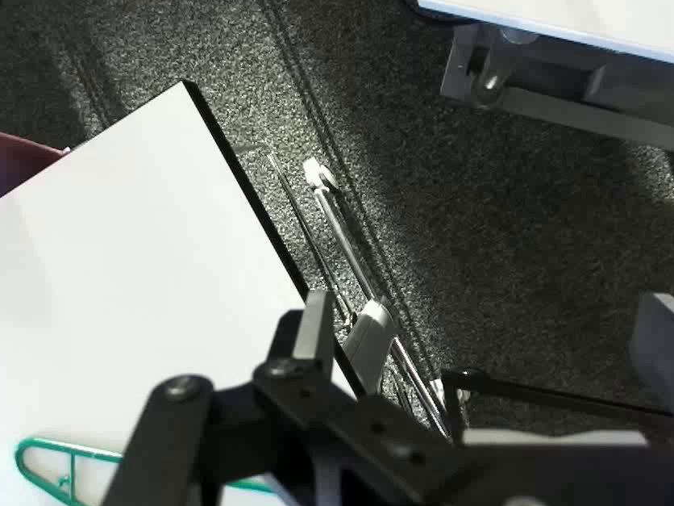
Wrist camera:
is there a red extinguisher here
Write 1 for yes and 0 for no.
0
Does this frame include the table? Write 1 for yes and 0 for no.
1
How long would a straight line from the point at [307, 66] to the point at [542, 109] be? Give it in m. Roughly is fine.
Taking depth into account, the point at [307, 66] and the point at [542, 109] are 0.49 metres apart.
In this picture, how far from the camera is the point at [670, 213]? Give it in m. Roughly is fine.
The estimated depth of the point at [670, 213] from the camera is 1.08 metres.
